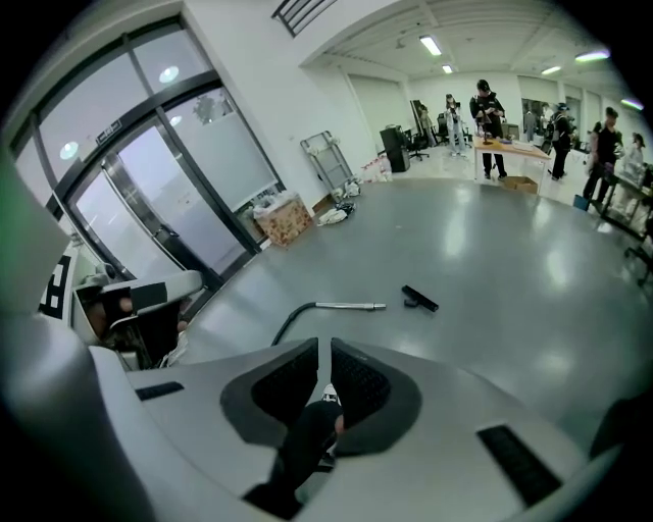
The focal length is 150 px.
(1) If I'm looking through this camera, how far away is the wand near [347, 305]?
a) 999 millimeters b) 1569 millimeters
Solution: a
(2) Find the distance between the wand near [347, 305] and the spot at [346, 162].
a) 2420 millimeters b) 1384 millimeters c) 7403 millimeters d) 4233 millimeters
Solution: a
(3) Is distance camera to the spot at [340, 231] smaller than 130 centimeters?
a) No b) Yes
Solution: a
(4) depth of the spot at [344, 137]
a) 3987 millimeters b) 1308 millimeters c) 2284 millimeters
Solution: c
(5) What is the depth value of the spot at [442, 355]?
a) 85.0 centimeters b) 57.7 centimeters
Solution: b
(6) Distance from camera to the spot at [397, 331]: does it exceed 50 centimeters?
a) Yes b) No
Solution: a
